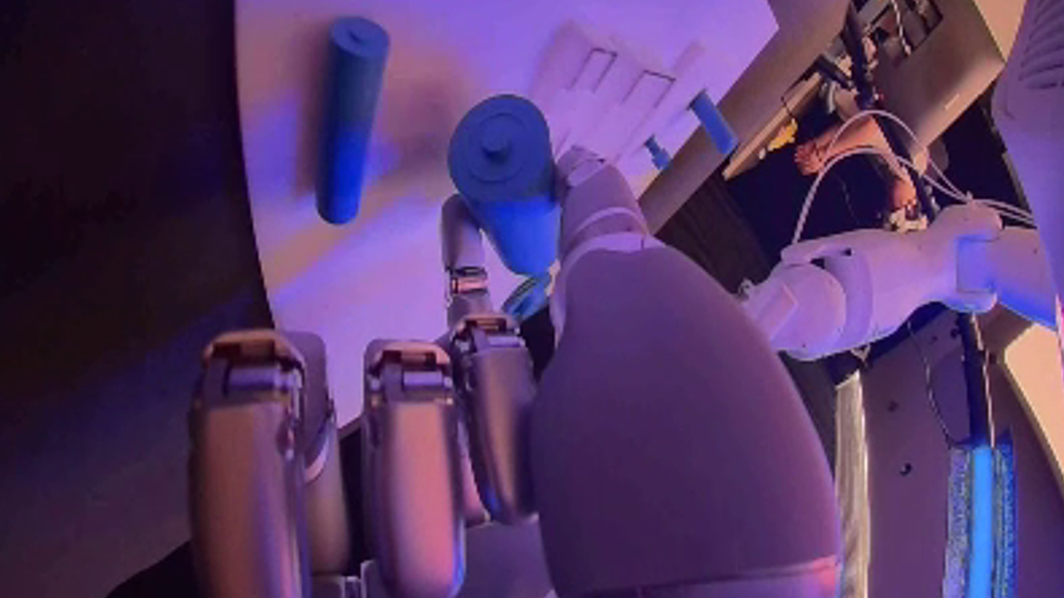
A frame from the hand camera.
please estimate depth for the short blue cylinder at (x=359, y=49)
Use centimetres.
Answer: The short blue cylinder at (x=359, y=49) sits about 6.5 cm away.
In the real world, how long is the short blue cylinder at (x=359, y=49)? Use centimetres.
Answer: My estimate is 4.7 cm.
